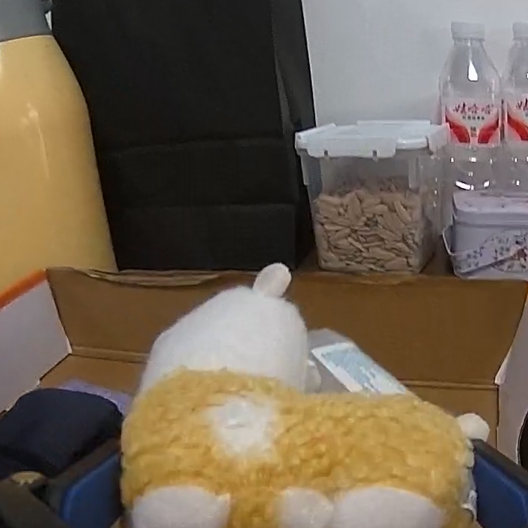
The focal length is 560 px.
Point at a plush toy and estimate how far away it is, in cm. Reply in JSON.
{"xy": [253, 480], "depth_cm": 10.2}
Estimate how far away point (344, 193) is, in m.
0.47
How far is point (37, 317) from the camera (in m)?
0.36
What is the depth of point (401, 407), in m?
0.11
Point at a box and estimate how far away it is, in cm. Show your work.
Position in the image: (370, 174)
Opposite edges: (309, 196), (438, 196)
Apparent span = 438 - 309 = 129 px
True span ≈ 11.2 cm
Distance = focal length · true span / apparent span = 560 · 11.2 / 129 = 48.6 cm
